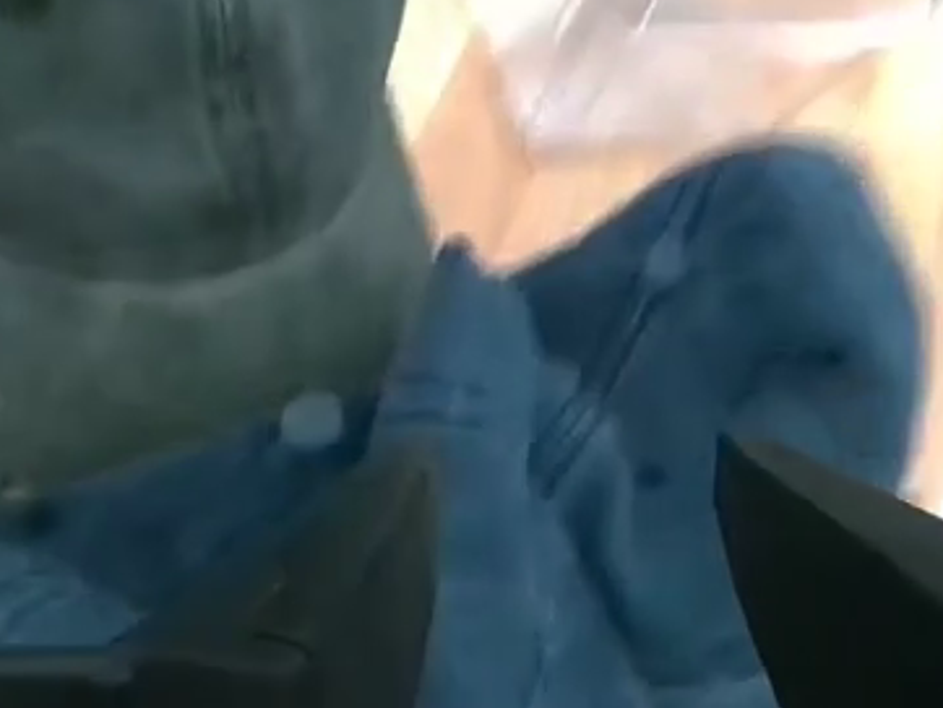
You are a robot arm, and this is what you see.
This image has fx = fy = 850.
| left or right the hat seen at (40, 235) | Left |
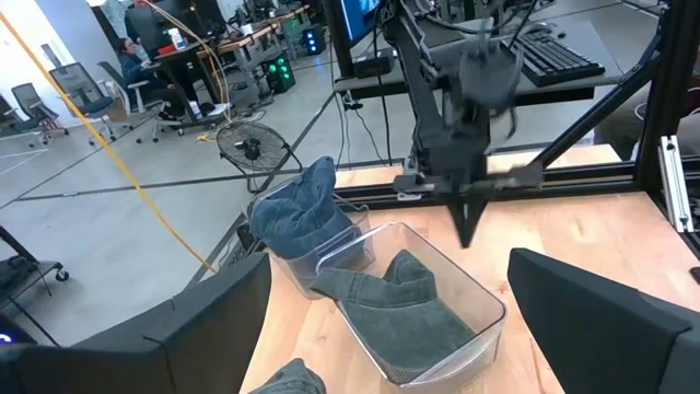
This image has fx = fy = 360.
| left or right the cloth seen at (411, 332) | Right |
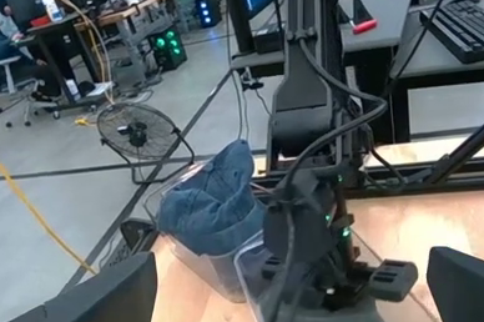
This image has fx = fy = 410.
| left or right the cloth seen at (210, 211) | Left |
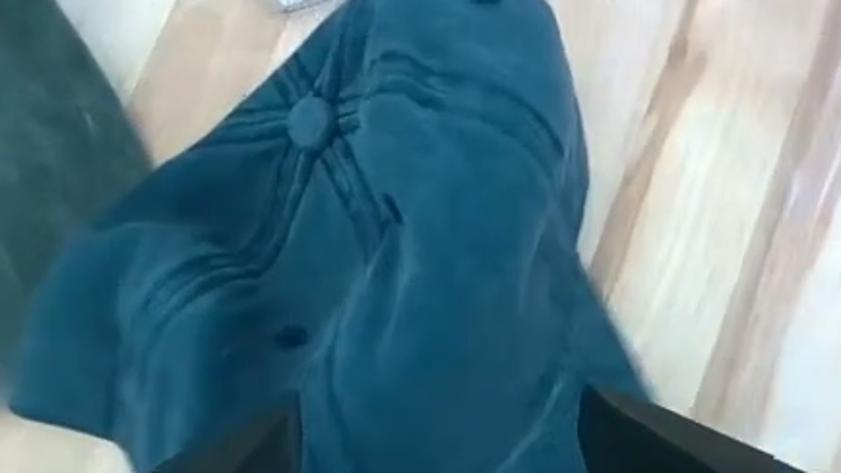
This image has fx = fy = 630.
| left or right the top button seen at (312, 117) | Left |
